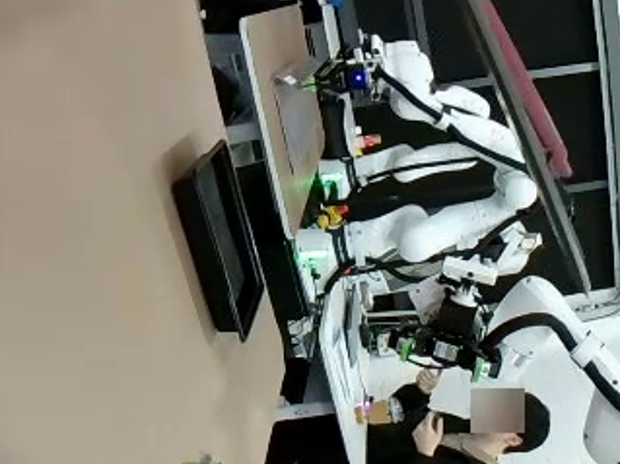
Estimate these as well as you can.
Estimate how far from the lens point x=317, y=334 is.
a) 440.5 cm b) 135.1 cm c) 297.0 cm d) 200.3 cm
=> d
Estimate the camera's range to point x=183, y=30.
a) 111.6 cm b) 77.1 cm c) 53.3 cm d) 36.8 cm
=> b
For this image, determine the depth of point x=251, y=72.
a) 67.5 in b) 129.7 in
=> a
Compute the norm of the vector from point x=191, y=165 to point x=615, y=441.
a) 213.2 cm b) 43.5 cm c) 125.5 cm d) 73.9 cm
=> d
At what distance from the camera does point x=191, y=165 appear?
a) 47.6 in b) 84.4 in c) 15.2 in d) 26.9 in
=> d
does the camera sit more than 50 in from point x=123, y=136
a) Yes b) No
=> b
